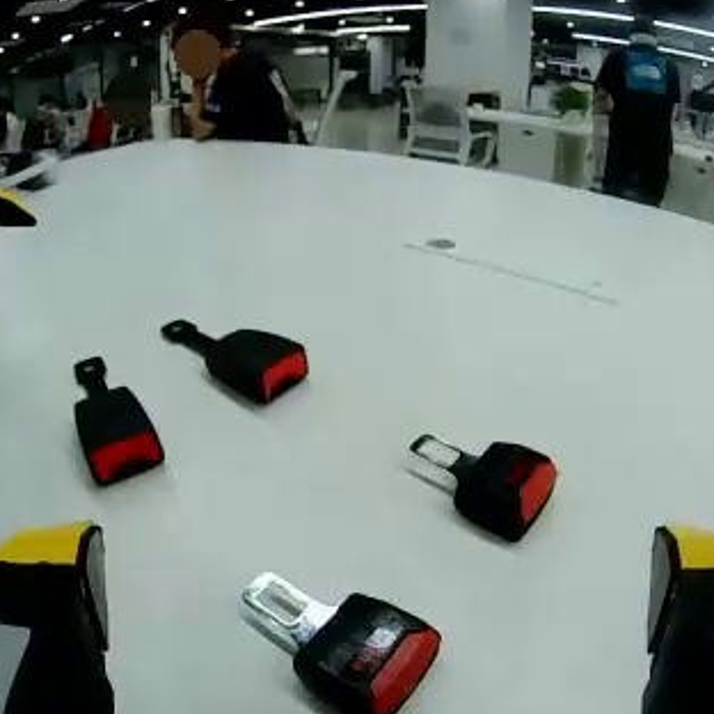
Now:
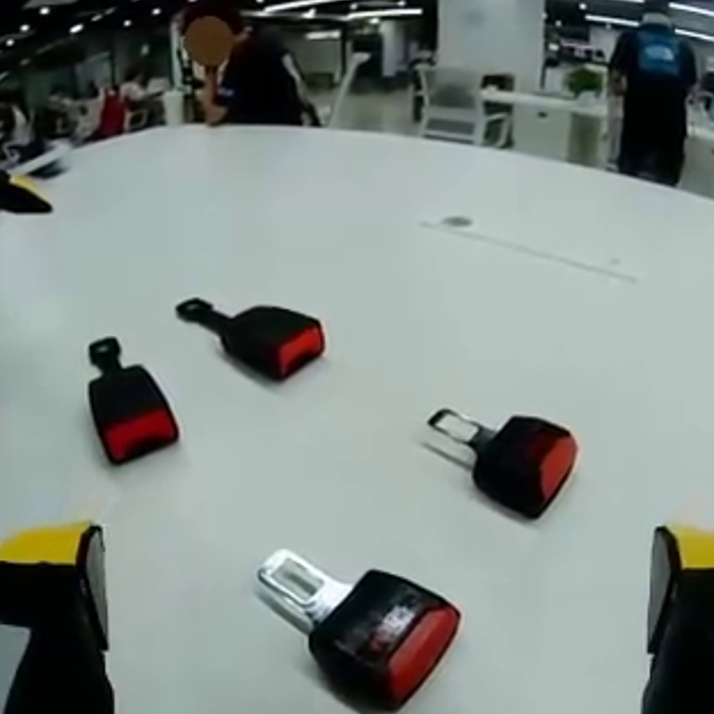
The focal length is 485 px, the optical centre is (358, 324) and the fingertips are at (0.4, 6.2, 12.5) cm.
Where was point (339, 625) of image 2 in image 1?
[323, 647]
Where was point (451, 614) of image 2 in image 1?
[432, 636]
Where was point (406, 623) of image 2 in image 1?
[388, 645]
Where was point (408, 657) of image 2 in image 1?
[390, 678]
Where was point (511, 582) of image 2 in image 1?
[492, 605]
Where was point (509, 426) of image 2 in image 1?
[490, 452]
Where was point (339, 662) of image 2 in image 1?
[323, 682]
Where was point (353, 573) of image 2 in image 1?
[336, 595]
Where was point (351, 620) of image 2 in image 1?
[334, 641]
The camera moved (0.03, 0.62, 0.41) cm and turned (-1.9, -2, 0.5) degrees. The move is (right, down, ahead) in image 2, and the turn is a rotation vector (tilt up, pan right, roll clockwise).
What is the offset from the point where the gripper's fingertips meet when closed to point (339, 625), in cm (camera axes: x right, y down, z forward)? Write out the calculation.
Same point in image 1: (323, 647)
Lens distortion: too large to triangulate
Estimated depth ~ 16.2 cm
Right of the camera ~ -0.7 cm
Down from the camera ~ 11.7 cm
Offset = (right, down, depth) - fingertips = (-0.7, 11.7, 16.2) - (0.4, 6.2, 12.5) = (-1.1, 5.5, 3.7) cm
Between the fingers? no
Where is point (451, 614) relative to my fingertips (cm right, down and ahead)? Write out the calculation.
Same point in image 1: (432, 636)
Lens distortion: too large to triangulate
Estimated depth ~ 16.8 cm
Right of the camera ~ 3.8 cm
Down from the camera ~ 11.7 cm
Offset = (right, down, depth) - fingertips = (3.8, 11.7, 16.8) - (0.4, 6.2, 12.5) = (3.4, 5.5, 4.3) cm
Between the fingers? no
